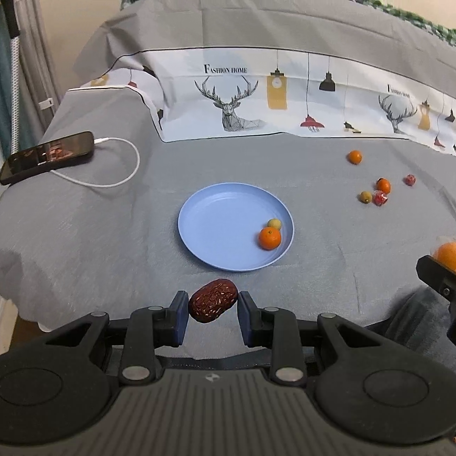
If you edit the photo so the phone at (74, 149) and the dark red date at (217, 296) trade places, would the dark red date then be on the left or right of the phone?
left
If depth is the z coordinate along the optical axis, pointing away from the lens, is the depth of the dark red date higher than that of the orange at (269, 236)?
no
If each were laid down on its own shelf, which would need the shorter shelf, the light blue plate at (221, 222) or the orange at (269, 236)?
the orange
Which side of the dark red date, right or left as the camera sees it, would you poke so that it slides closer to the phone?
right
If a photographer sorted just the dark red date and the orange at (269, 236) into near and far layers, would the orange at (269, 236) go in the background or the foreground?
the background
